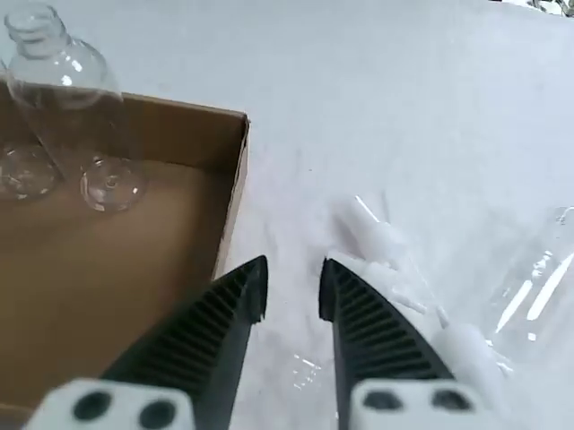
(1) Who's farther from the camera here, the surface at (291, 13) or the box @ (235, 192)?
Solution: the surface at (291, 13)
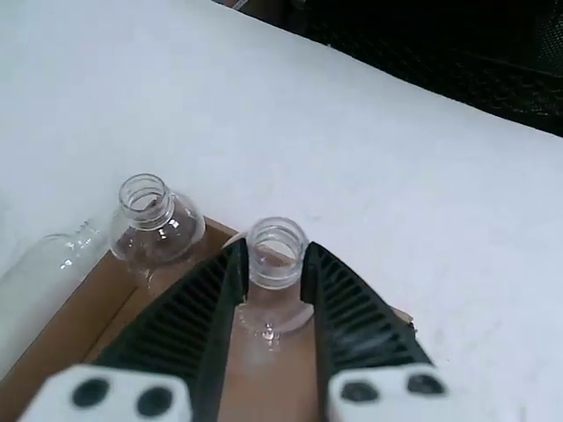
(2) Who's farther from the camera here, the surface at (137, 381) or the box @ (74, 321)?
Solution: the box @ (74, 321)
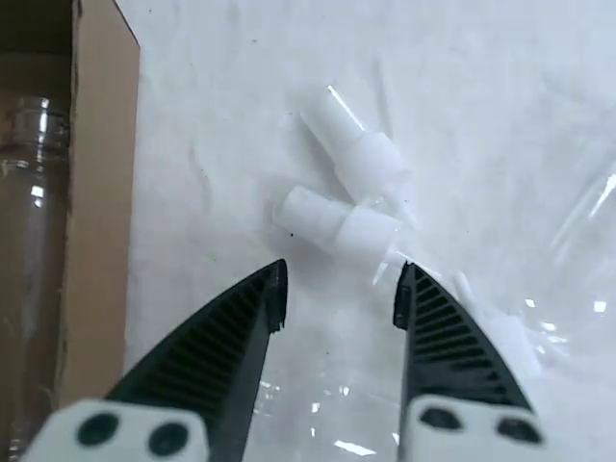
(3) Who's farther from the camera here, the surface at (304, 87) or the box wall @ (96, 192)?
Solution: the surface at (304, 87)
